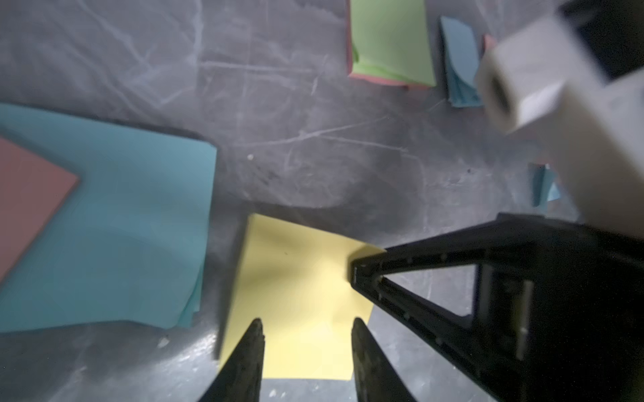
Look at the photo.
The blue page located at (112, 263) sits 90 mm from the camera.
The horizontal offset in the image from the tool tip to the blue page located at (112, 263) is 80 mm left.
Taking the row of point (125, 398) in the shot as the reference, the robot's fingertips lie above it.
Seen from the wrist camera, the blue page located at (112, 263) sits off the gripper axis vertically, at 27 mm up.
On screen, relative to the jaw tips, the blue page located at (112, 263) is higher.
